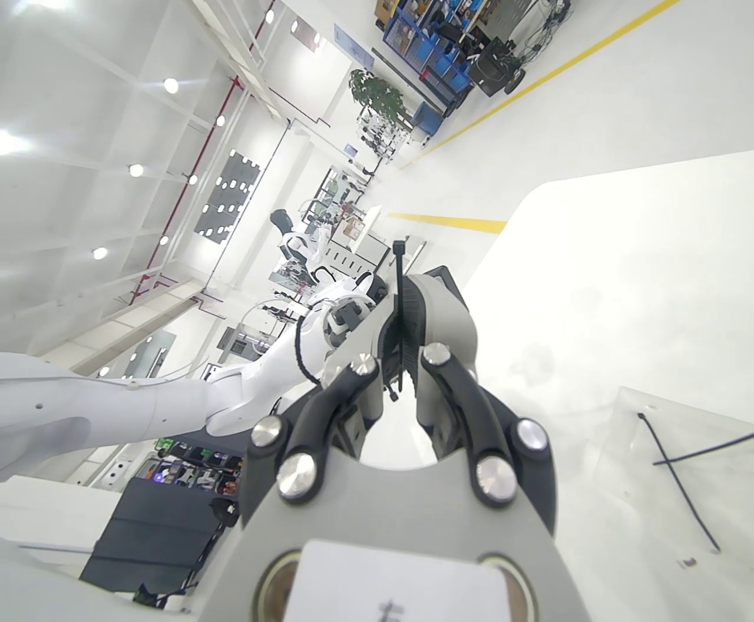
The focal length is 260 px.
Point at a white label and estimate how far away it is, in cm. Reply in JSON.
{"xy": [341, 582], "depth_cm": 4.4}
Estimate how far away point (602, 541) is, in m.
0.235
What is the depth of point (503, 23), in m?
3.017
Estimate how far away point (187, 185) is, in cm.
583.3
